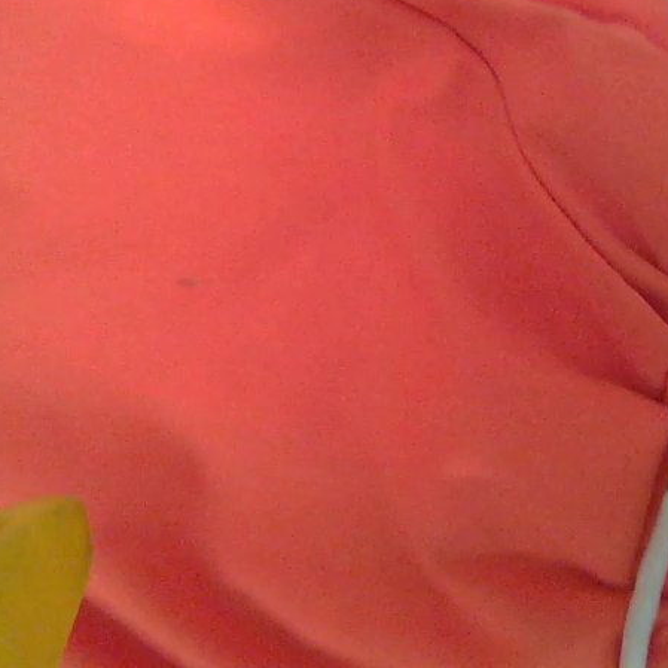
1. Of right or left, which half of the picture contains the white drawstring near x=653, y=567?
right
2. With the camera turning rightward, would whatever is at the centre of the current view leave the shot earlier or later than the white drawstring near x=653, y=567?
earlier
